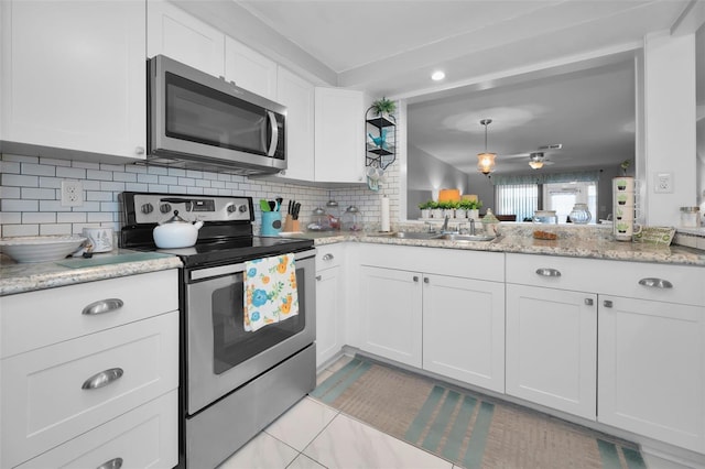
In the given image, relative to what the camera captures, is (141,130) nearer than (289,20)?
Yes

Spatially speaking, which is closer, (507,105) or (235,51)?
(235,51)

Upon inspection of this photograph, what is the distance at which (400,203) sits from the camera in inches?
113

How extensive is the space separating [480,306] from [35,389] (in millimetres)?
1879

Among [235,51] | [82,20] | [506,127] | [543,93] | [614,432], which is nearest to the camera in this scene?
[82,20]

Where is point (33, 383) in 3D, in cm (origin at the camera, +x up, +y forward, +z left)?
(-43, 91, 91)

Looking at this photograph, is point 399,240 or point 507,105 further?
point 507,105

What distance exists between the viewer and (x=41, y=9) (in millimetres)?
1190

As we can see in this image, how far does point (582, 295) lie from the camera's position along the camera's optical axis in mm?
1546

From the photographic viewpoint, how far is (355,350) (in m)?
2.39

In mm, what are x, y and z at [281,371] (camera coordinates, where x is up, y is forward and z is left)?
(-726, 1685, 376)

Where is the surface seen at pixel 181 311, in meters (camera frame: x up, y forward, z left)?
(-0.30, 1.26, 0.68)

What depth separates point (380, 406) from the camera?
1.80 m

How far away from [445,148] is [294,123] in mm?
5003

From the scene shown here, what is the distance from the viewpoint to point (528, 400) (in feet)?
5.59

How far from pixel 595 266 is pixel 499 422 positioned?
36.6 inches

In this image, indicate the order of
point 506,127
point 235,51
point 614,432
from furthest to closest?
point 506,127 → point 235,51 → point 614,432

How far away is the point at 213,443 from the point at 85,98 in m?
1.52

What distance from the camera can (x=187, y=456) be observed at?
4.11 feet

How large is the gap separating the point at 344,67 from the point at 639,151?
2199mm

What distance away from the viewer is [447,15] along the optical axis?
203cm

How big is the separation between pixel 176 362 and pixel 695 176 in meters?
2.83

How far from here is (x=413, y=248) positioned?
2.05m
